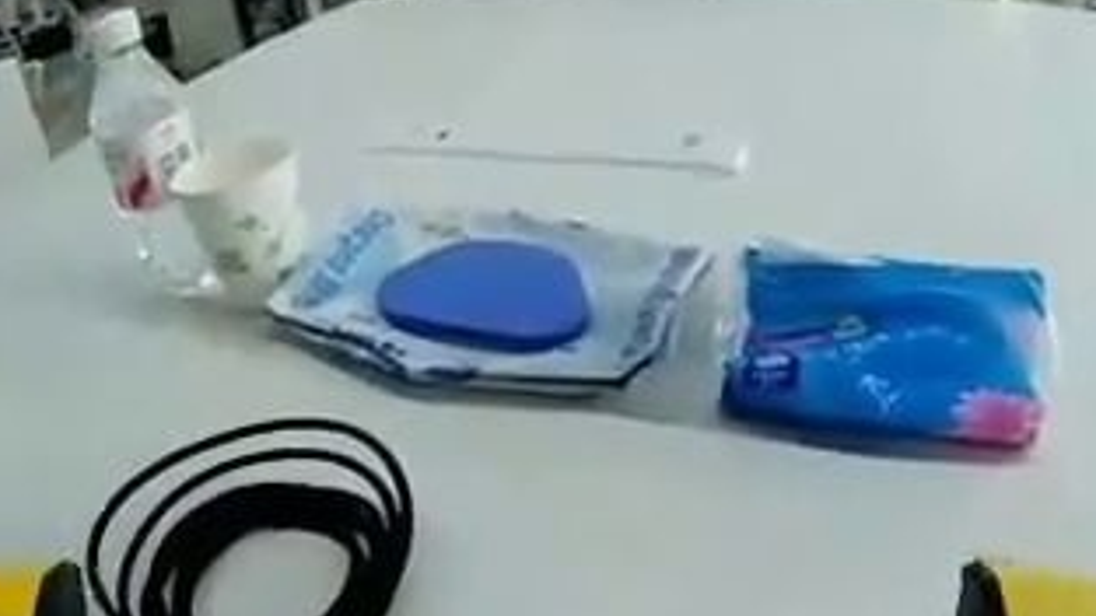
1. Panning which way, left or right, would carry the paper cup out of view before it ever reaches the centre?
right
2. If you pan a magnifier upward starting at the photo's bottom edge, which of the paper cup or the blue disc does it pass over first?
the blue disc
3. Cropping slivers off the image's upper edge, which object is lost sooner, the paper cup or the blue disc?
the paper cup
4. To swap the blue disc and the blue tissue pack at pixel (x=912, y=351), which way should someone at the camera slide the blue disc, left or right?
right
5. If you stood in front of the camera looking at it, would the paper cup be on your left?
no
6. If each half of the frame held a separate inventory, which half's inventory, right or left, would be missing the blue tissue pack?
left
